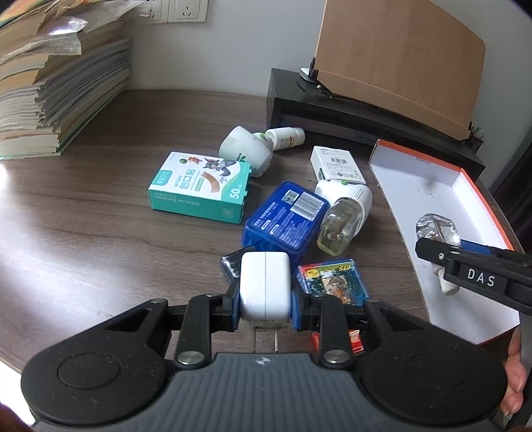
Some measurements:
[request] Tell me the coordinates of the white plug adapter in the camera's frame of reference, where the axes are x right, y down, z forward, in millimetres.
[reply] (0, 24, 129)
